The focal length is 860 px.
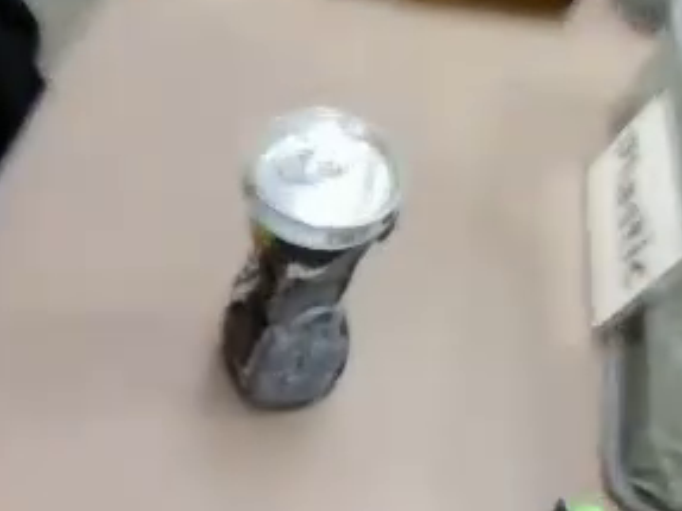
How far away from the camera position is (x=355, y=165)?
0.292 meters

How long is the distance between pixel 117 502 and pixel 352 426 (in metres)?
0.107

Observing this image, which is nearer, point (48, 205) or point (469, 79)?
point (48, 205)

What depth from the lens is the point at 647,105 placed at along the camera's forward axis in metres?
0.452

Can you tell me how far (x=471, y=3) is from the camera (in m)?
0.573

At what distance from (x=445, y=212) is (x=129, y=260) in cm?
16.6

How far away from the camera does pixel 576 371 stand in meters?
0.403

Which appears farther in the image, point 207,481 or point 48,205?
point 48,205

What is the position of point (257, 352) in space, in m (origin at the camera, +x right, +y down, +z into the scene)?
(-0.033, 0.039, 0.346)

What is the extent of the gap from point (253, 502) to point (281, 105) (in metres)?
0.239

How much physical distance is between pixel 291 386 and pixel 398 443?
5.5cm

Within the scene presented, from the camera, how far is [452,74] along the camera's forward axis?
52.5cm

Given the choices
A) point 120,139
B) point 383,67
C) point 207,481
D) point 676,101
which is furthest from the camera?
point 383,67

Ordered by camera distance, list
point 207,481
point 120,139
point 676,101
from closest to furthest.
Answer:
point 207,481
point 676,101
point 120,139

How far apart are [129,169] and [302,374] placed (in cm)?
16.9

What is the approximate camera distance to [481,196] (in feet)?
1.527

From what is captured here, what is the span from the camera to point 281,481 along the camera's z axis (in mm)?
355

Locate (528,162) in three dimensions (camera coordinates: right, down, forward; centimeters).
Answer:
(10.8, -5.4, 48.5)

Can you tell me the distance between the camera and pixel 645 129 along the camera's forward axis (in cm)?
43.2

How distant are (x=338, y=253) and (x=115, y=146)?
224 mm

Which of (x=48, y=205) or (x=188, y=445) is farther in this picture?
(x=48, y=205)

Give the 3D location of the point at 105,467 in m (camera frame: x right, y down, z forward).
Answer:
(-0.100, 0.090, 0.350)

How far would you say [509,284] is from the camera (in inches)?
16.99
